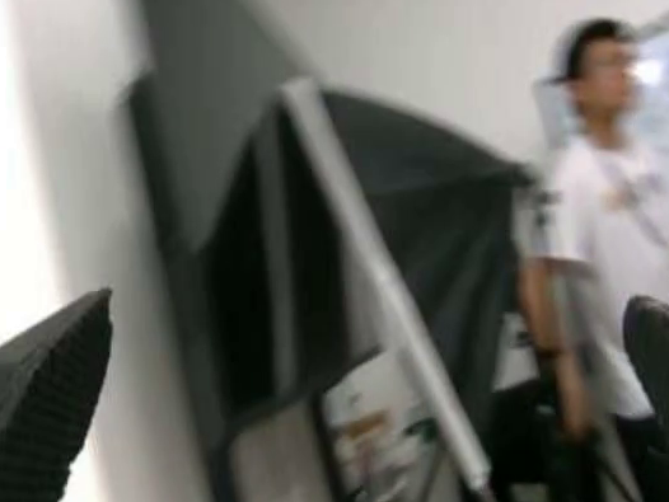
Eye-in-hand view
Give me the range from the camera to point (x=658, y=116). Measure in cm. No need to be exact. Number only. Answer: 222
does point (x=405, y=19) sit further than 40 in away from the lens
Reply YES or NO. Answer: YES
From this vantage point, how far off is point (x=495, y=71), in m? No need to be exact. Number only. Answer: 2.59
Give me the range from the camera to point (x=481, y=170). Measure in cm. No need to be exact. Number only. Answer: 141
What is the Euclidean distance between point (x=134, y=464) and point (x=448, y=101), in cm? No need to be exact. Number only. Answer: 208
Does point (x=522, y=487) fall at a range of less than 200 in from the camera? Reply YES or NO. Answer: YES
